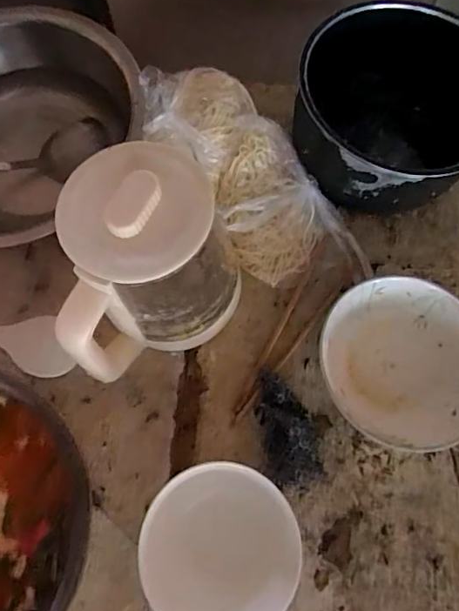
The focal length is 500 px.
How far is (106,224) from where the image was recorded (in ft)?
1.331

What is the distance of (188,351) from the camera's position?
0.589m

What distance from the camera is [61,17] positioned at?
609 millimetres

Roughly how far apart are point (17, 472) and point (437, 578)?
0.411m

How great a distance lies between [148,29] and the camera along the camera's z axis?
109.9 centimetres

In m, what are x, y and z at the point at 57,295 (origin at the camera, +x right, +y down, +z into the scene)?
(-0.216, -0.014, 0.625)

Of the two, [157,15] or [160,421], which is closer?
[160,421]

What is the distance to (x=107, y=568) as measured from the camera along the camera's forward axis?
1.724ft

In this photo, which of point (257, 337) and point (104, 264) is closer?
point (104, 264)

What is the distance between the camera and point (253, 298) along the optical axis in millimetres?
605

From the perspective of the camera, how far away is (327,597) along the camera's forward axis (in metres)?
0.517

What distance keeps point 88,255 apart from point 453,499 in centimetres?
43.6

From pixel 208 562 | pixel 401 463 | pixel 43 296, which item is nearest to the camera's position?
pixel 208 562

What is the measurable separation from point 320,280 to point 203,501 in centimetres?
27.8

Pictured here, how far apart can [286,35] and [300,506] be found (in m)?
0.852

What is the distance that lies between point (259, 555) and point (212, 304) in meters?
0.231

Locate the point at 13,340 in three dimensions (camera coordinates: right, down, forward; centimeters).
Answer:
(-25.7, 4.1, 59.8)

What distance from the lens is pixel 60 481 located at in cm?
47.8

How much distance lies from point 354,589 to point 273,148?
1.559 feet

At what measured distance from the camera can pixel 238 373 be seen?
57.9 cm

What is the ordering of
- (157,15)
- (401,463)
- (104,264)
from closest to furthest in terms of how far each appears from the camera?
(104,264)
(401,463)
(157,15)

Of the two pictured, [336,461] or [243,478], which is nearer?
[243,478]

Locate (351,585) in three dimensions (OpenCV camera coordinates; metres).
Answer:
(0.116, 0.266, 0.521)
